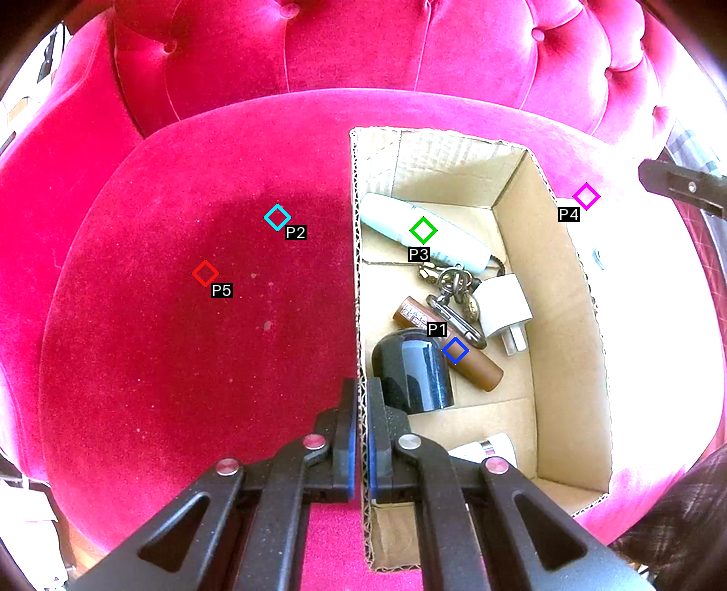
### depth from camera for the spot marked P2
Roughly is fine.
20 cm

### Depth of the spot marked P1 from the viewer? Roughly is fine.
15 cm

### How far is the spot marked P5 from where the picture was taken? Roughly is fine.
18 cm

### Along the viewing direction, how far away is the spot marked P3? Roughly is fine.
17 cm

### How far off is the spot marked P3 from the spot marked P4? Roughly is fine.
24 cm

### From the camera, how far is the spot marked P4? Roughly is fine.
22 cm

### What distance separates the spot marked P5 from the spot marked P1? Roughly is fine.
18 cm

